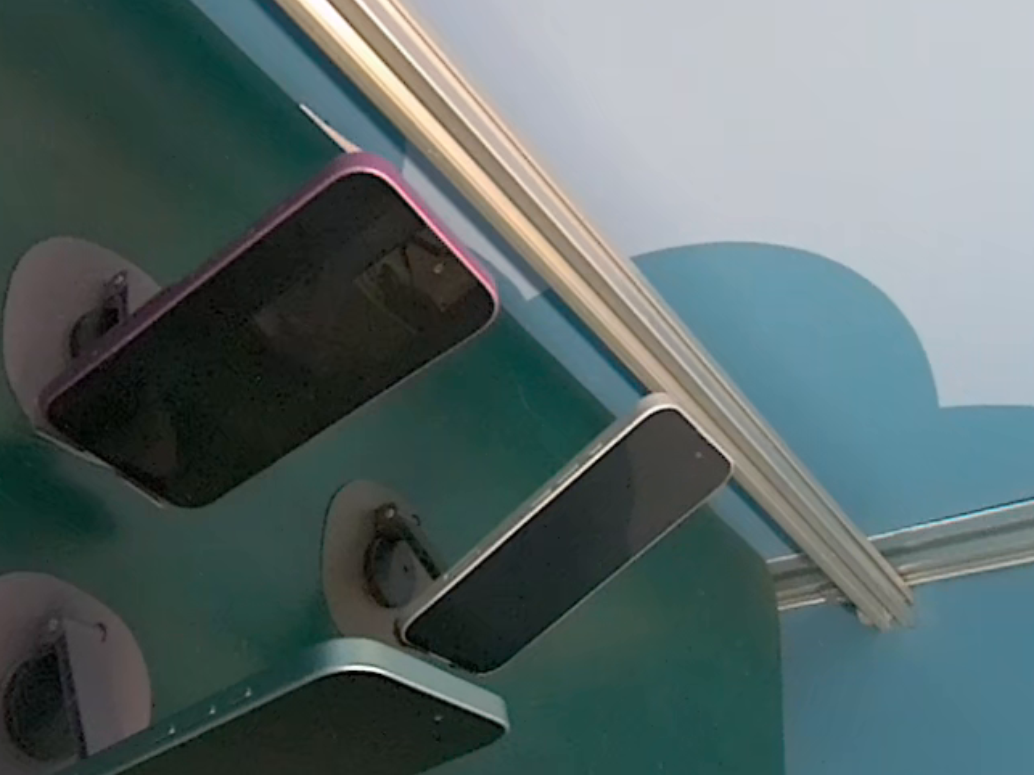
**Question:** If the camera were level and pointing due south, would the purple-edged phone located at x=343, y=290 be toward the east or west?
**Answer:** East

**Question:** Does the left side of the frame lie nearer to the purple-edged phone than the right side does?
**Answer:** Yes

